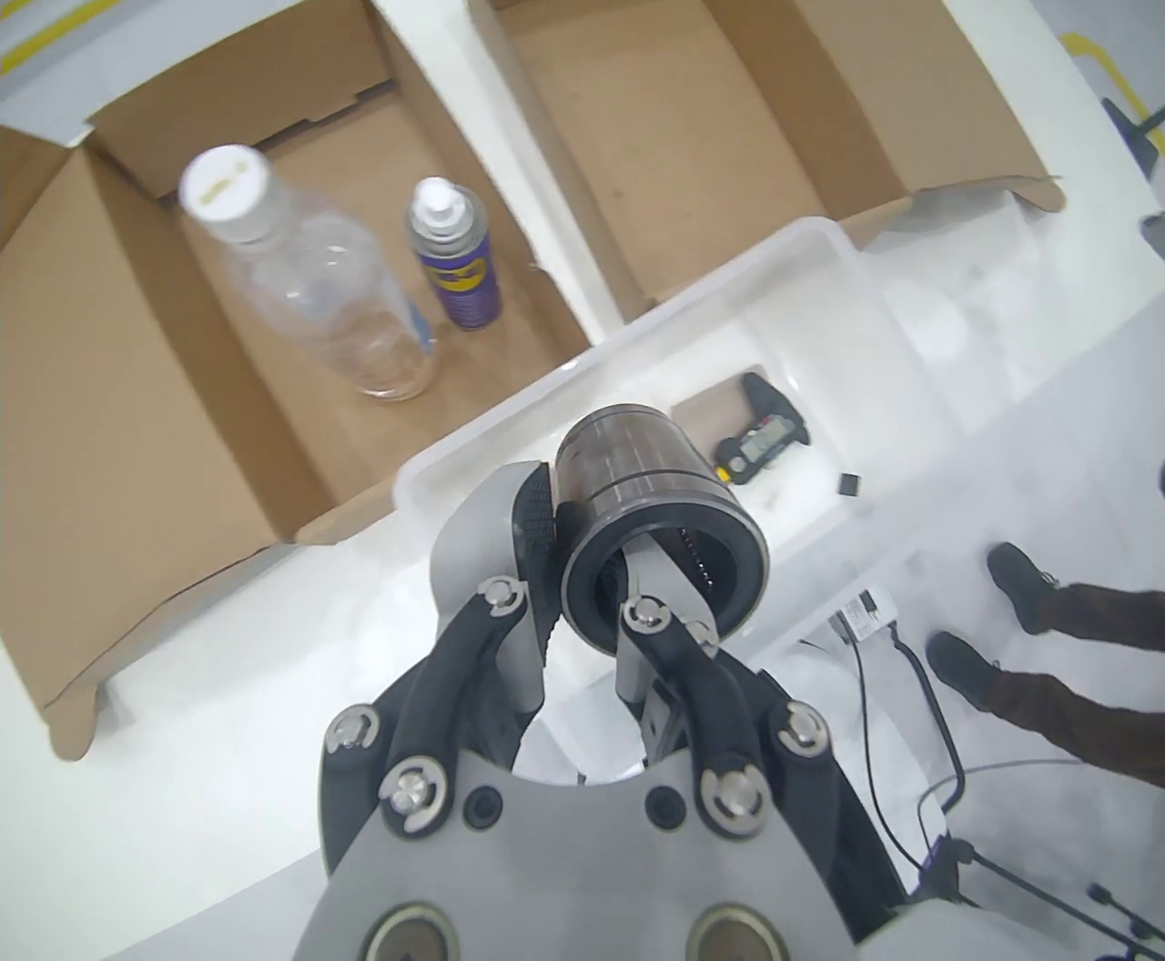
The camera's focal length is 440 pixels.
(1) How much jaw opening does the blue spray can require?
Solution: 4.0 cm.
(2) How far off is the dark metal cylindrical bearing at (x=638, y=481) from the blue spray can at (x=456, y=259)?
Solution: 19.1 cm.
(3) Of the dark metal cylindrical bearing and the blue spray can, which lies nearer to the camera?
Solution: The dark metal cylindrical bearing.
